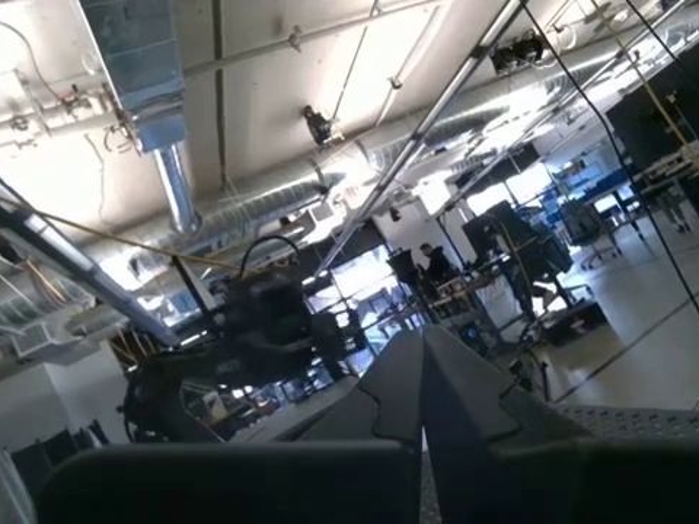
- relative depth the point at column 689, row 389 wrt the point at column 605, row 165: -2.45 m
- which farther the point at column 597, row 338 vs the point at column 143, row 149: The point at column 597, row 338
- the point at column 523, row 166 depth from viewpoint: 5.13 m
